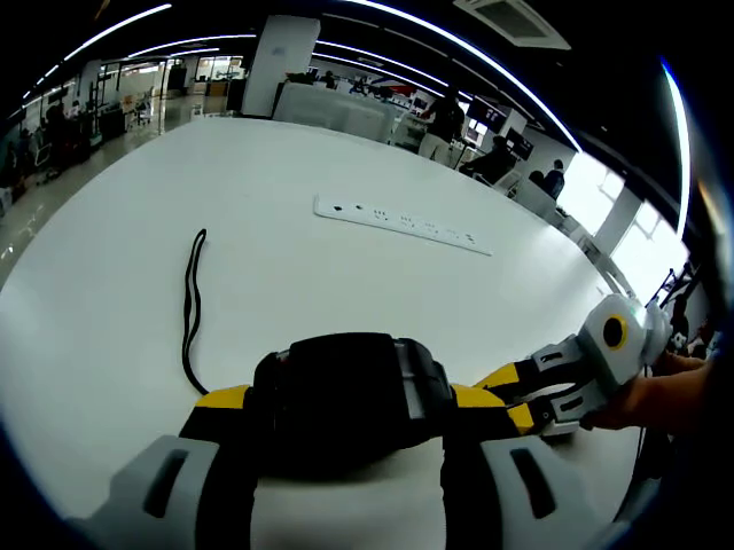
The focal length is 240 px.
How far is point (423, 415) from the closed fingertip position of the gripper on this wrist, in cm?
5.1

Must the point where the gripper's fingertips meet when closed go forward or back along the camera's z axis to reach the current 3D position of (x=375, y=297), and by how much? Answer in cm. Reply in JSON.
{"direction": "forward", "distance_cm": 9.6}

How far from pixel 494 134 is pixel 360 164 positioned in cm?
369.4

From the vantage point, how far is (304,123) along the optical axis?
28.11 inches

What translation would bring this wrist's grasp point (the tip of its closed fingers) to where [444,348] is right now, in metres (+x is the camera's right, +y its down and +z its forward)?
(0.069, 0.001, 0.077)

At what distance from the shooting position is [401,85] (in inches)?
171.47

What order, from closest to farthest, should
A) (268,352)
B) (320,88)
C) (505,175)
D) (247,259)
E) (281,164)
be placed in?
(268,352)
(247,259)
(281,164)
(320,88)
(505,175)

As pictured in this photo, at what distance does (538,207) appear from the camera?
118.7 centimetres

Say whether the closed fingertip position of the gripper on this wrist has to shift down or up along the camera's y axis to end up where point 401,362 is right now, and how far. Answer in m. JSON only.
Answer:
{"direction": "up", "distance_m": 0.030}

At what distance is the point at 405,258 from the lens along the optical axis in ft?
0.886

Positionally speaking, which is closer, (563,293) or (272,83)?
(563,293)

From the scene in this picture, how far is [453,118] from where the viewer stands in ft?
7.249

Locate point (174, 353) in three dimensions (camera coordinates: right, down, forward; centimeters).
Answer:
(-12.0, 4.8, 11.9)

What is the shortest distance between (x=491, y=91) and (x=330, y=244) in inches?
276.07

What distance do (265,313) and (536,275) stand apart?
48.0cm

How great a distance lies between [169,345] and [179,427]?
0.057m

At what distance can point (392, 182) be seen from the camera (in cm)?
45.1

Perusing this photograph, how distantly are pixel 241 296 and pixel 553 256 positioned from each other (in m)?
0.811

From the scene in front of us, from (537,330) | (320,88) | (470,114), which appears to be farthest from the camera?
(470,114)

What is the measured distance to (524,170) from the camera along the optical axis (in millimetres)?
4206

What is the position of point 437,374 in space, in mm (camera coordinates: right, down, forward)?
(30, 37, 86)

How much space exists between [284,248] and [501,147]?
10.922ft

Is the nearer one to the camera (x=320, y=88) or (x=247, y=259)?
(x=247, y=259)

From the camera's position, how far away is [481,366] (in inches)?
7.47

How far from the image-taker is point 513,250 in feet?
1.429

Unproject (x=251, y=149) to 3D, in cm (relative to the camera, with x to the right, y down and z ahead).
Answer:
(-21.1, -25.5, 39.2)

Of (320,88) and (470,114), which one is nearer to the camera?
(320,88)
